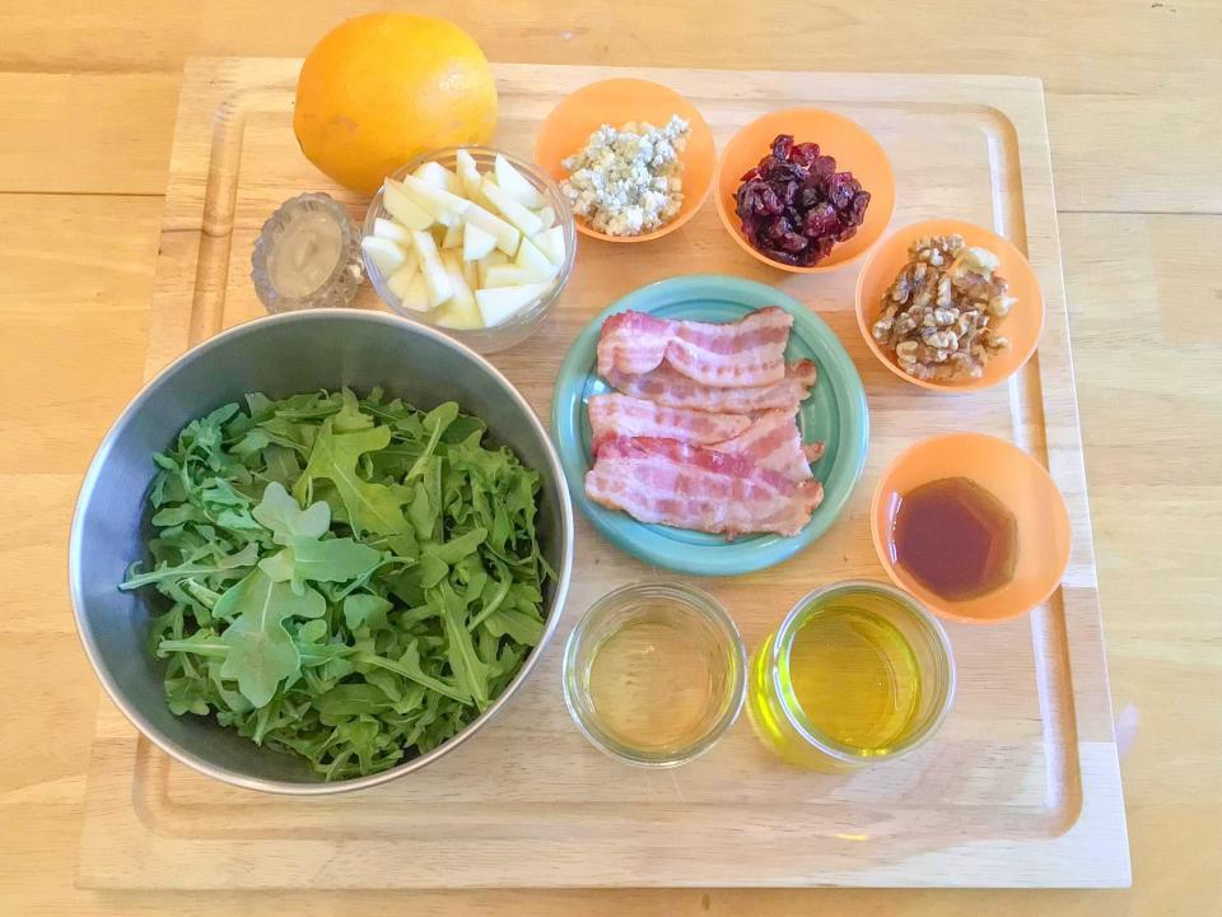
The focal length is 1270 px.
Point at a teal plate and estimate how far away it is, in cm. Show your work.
Position in the image: (814, 422)
Opposite edges: (556, 445), (864, 406)
Size in pixels = √((864 - 556)² + (445 - 406)²) = 310 px
True size ≈ 14.6 cm
Depth = focal length · true size / size in pixels = 1270 · 14.6 / 310 = 59.8 cm
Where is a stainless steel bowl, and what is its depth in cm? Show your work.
Position in the image: (275, 375)
Opposite edges: (99, 673), (451, 340)
Size in pixels = √((451 - 99)² + (673 - 340)²) = 485 px
True size ≈ 20.4 cm
Depth = focal length · true size / size in pixels = 1270 · 20.4 / 485 = 53.4 cm
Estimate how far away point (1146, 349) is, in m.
0.661
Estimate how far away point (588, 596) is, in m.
0.580
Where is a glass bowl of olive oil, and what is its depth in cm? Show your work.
Position in the image: (852, 679)
Opposite edges: (752, 722), (946, 636)
Size in pixels = √((946 - 752)² + (722 - 636)²) = 212 px
True size ≈ 9.5 cm
Depth = focal length · true size / size in pixels = 1270 · 9.5 / 212 = 56.9 cm
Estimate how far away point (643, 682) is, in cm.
57.5
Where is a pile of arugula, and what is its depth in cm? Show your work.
Position in the image: (341, 573)
Opposite edges: (135, 566), (540, 596)
Size in pixels = √((540 - 135)² + (596 - 566)²) = 406 px
True size ≈ 16.8 cm
Depth = focal length · true size / size in pixels = 1270 · 16.8 / 406 = 52.6 cm
